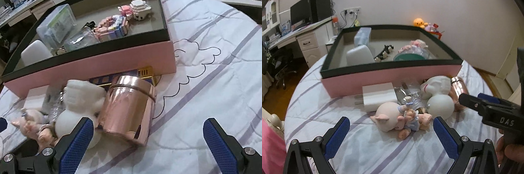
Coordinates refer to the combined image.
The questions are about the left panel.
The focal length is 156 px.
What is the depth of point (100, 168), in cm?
12.4
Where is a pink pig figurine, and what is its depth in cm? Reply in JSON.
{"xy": [34, 122], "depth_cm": 13.6}
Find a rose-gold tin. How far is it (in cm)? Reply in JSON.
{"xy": [129, 109], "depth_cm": 11.7}
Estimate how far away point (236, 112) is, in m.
0.127
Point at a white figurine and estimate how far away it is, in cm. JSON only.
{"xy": [79, 102], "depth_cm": 12.8}
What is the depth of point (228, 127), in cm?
12.1
